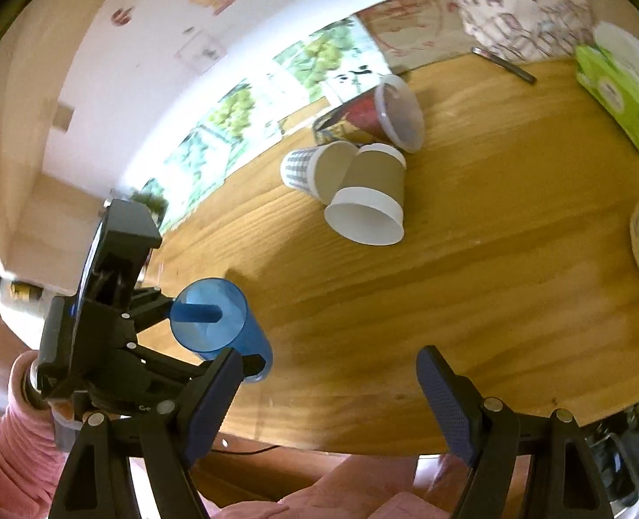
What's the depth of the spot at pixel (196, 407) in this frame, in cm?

About 7.1 cm

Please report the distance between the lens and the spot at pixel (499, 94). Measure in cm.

About 22.9 cm

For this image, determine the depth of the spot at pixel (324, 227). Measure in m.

About 0.316 m

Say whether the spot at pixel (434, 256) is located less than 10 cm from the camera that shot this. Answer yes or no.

No

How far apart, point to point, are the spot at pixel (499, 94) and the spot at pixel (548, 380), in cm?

About 31.2 cm

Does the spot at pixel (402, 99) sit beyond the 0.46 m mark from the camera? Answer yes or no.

No

